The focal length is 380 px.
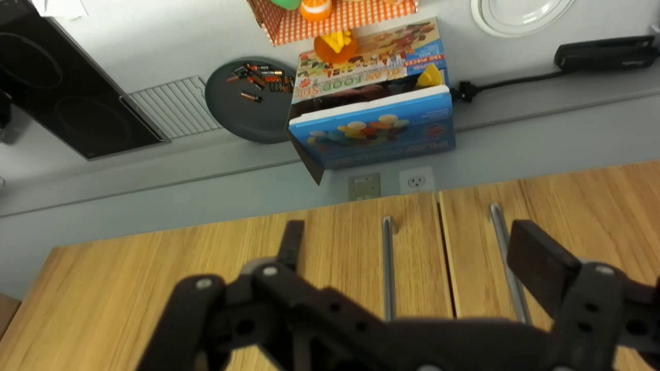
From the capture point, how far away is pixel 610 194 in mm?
279

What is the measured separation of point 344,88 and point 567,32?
0.449m

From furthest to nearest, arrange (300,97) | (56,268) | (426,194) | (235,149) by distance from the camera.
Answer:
(235,149)
(300,97)
(56,268)
(426,194)

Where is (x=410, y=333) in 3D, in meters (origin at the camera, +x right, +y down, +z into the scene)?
(0.018, 0.034, 0.087)

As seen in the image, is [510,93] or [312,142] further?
[510,93]

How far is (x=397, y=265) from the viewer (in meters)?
0.296

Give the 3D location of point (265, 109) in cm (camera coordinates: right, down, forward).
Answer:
(-15.8, -18.3, 90.3)

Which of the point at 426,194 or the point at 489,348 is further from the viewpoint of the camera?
the point at 426,194

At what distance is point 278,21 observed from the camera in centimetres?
67.6

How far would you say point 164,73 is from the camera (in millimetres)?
847

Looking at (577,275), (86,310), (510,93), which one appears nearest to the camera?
(577,275)

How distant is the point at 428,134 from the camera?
27.83 inches

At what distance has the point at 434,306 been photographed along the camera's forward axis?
0.882ft

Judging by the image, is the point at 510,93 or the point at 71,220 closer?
the point at 510,93

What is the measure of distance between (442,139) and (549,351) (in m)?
0.691

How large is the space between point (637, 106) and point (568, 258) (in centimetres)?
78.9

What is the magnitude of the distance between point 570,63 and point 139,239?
819mm

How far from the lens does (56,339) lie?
0.355m

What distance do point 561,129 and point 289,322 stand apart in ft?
2.633

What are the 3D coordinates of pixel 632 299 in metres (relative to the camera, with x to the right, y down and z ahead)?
(0.087, 0.033, 0.110)

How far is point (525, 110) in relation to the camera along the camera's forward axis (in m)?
0.779

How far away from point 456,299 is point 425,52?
510 millimetres

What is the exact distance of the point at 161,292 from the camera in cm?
34.5
